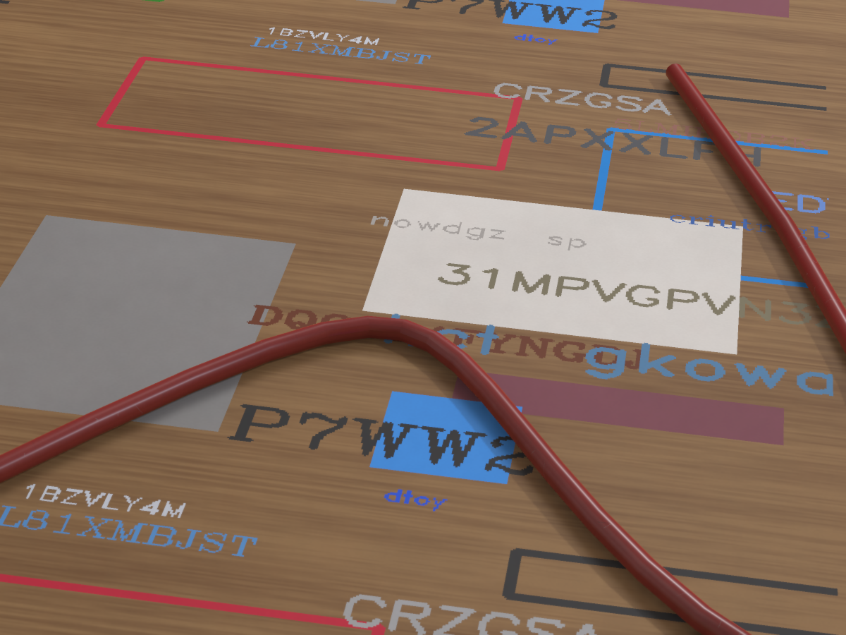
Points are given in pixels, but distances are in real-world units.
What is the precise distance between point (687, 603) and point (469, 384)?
0.370 ft

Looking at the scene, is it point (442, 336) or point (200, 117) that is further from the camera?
point (200, 117)

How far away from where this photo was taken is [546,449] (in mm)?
603

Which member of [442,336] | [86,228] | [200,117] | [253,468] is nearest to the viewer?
[253,468]

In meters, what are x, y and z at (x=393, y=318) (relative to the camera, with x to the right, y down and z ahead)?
(-0.009, 0.000, 0.659)

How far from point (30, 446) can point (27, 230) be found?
0.133 metres

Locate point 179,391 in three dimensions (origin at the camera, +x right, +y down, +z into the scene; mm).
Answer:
(-68, 20, 624)

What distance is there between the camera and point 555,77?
83.0cm

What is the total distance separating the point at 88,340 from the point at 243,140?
14.1 centimetres

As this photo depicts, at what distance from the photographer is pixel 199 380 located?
62.8 centimetres

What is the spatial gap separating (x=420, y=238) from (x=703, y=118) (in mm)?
134

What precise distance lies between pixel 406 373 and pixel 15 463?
11.9 cm

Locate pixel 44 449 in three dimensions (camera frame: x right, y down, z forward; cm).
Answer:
(-10.0, 3.5, 59.4)

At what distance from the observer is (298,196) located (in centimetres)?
73.7

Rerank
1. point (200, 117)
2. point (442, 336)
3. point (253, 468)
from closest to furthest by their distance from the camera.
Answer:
point (253, 468) → point (442, 336) → point (200, 117)

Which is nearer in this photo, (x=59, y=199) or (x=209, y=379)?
(x=209, y=379)

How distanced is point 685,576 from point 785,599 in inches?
1.01

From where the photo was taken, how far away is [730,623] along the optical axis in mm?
542

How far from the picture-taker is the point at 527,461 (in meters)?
0.610

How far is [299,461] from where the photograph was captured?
604mm

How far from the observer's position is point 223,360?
634 mm

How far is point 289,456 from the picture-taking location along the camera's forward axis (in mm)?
606

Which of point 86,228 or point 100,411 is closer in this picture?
point 100,411
